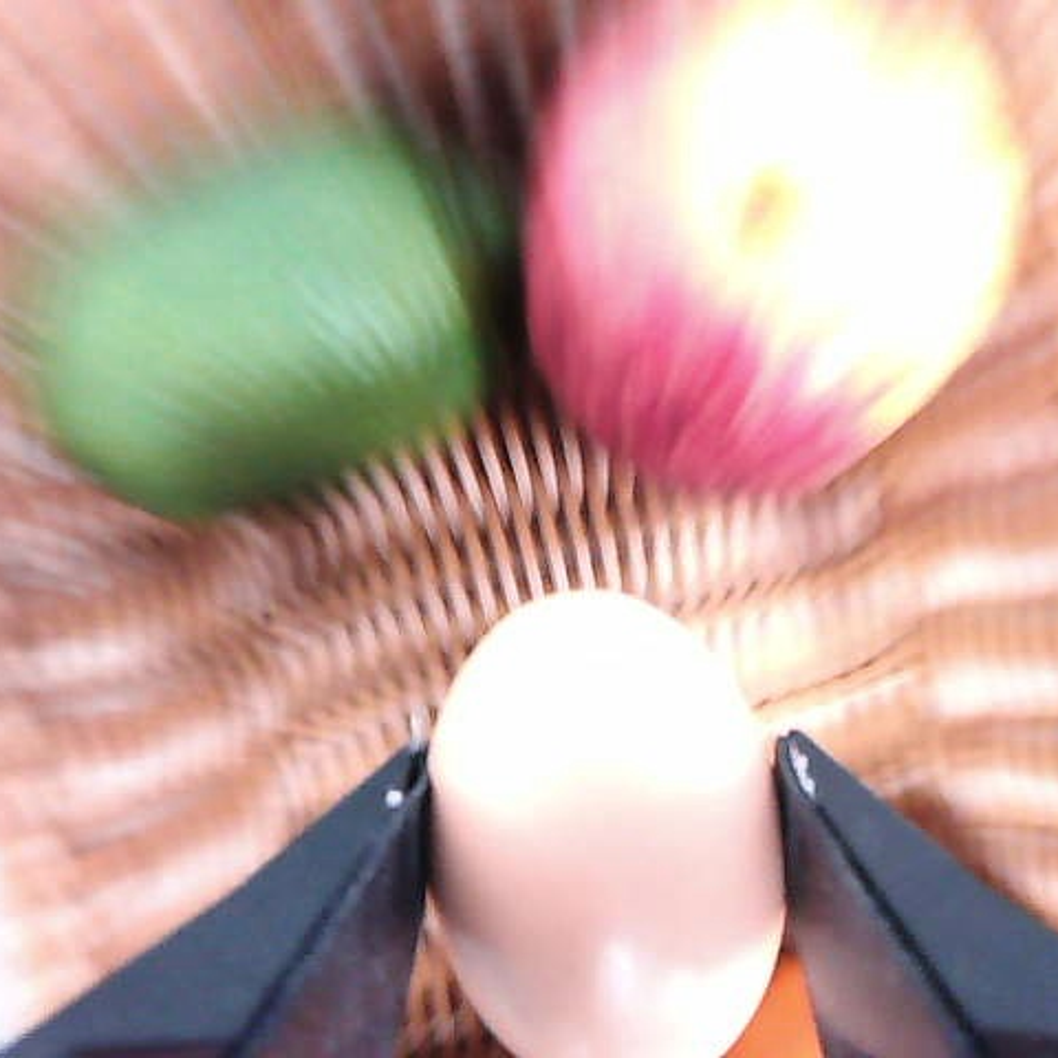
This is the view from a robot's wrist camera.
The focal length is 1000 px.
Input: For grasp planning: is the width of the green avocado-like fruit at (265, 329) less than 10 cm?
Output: Yes
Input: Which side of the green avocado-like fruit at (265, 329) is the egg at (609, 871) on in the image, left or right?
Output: Right
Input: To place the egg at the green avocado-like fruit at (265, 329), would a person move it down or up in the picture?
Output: Up
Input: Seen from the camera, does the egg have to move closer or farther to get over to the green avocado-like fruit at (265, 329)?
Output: Farther
